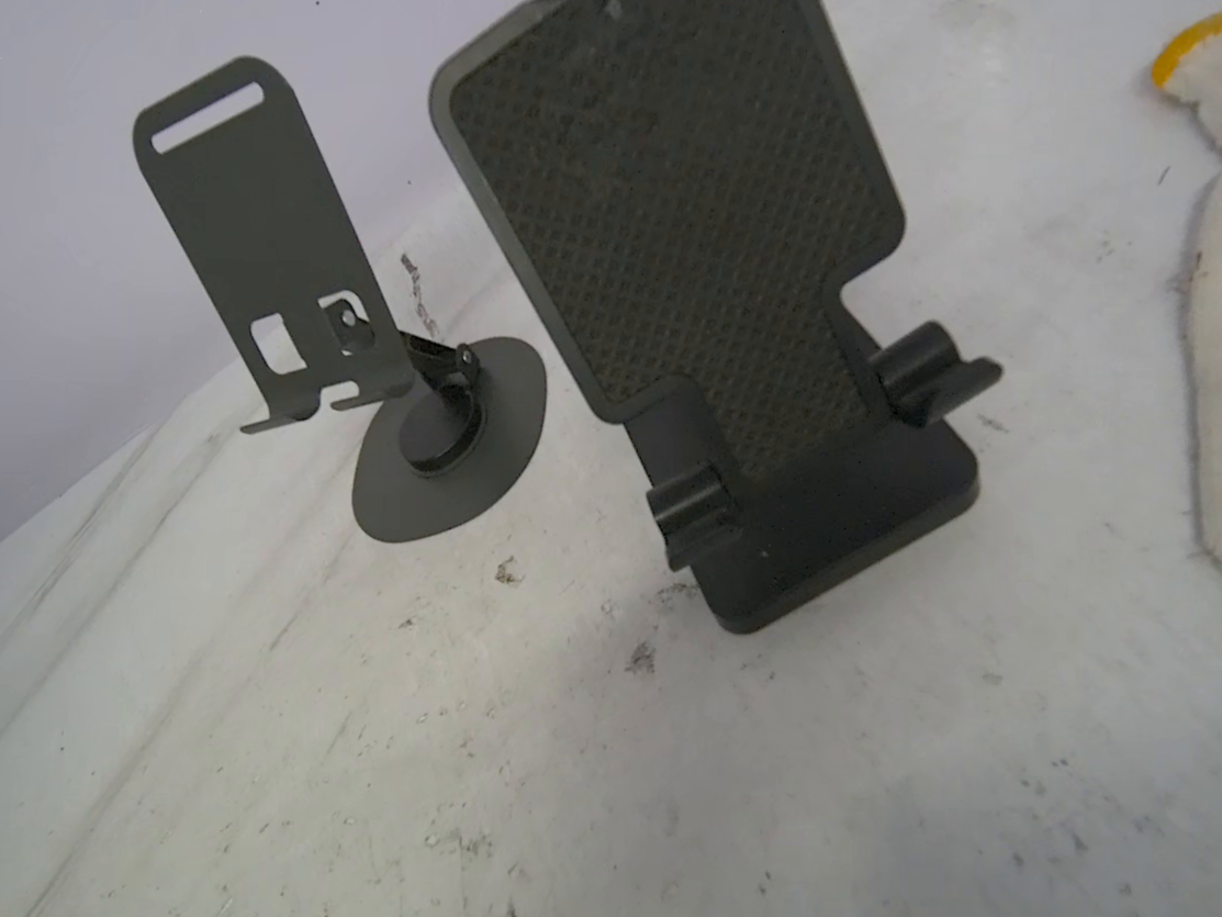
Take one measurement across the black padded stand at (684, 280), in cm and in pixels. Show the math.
Actual size ≈ 6.8 cm
Edge pixels: (559, 348), (888, 171)
Apparent size = √((888 - 559)² + (348 - 171)²) = 374 px
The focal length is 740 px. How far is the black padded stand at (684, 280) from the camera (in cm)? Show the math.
Distance = focal length · actual size / apparent size = 740 · 6.8 / 374 = 13.5 cm
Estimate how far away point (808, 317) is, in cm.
14.4
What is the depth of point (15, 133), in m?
0.316
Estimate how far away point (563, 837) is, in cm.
17.8
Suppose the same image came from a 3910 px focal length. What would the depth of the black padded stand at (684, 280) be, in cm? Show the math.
Distance = focal length · actual size / apparent size = 3910 · 6.8 / 374 = 71.1 cm
